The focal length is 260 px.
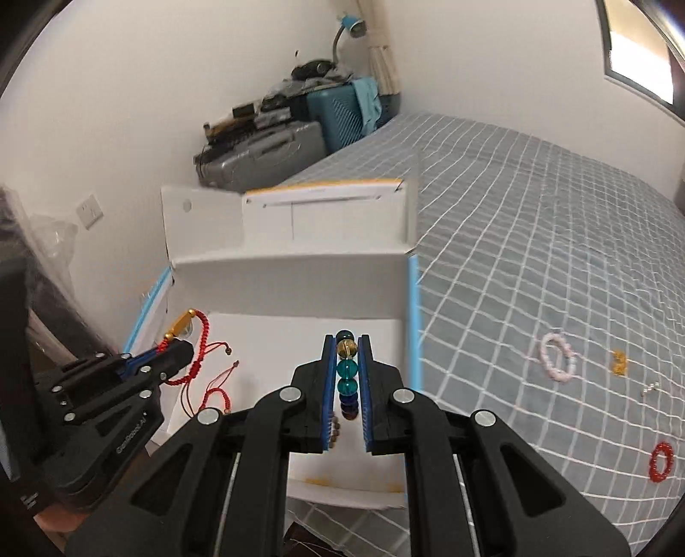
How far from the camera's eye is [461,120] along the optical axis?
934 millimetres

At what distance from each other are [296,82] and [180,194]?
805mm

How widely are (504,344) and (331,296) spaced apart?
0.239 metres

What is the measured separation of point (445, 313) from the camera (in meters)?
0.350

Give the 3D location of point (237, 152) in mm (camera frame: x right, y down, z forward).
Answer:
(-354, -399, 710)

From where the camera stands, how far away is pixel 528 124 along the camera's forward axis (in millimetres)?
771

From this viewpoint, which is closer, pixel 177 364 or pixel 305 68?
pixel 177 364

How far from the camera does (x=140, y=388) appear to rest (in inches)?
4.04

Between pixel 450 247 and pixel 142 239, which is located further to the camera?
pixel 142 239

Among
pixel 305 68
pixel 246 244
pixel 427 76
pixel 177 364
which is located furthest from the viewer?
pixel 427 76

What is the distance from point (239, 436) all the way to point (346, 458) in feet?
0.752

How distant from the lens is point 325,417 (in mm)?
73

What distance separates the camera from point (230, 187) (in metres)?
0.711

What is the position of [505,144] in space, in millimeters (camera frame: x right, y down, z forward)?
(586, -508, 772)

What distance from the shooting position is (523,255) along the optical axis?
0.420m

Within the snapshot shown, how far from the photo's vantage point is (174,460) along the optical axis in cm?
4.6

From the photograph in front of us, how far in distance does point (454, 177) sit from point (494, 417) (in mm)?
745

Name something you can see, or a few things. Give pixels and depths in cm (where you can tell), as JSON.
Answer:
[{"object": "pink bead bracelet", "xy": [557, 358]}, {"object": "grey checked bed", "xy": [535, 257], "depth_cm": 41.2}, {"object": "red bead bracelet", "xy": [662, 461]}, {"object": "multicoloured bead bracelet", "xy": [347, 373]}]
